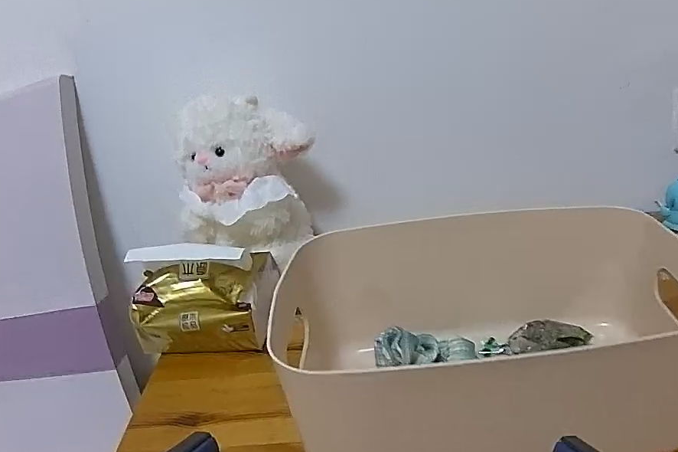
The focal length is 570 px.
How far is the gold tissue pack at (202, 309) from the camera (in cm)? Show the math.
Real size ≈ 10.9 cm
Edges: (202, 244), (202, 352)
Size in pixels = 352 − 244 = 108 px
Depth = focal length × real size ÷ size in pixels = 570 × 10.9 ÷ 108 = 57.5 cm
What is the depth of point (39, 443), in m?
0.756
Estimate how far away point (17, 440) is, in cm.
75.1
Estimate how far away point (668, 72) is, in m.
0.675
